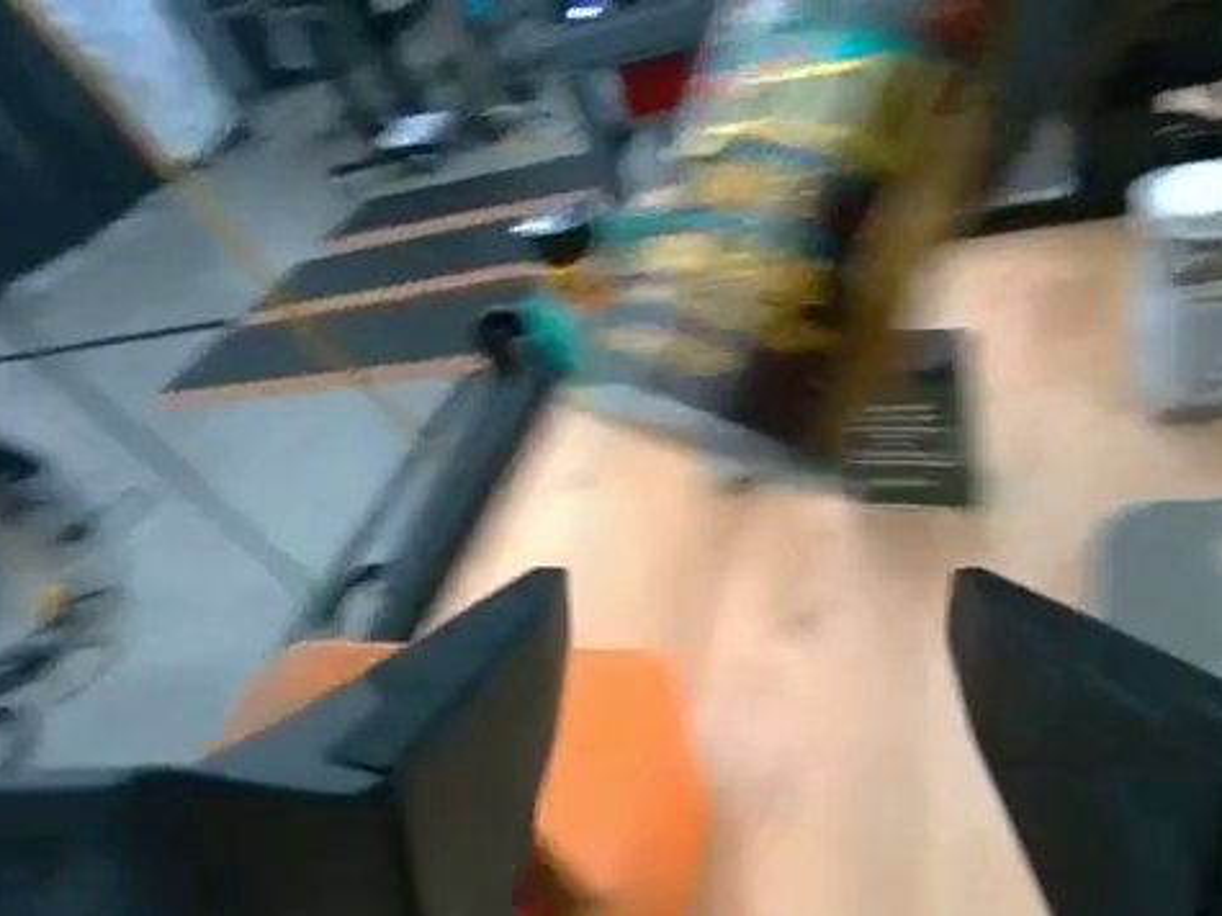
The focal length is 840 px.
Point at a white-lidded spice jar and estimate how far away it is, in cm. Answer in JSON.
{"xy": [1205, 204], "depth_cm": 32.1}
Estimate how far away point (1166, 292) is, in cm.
34.5
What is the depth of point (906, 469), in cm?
37.9
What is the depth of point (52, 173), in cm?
409.6
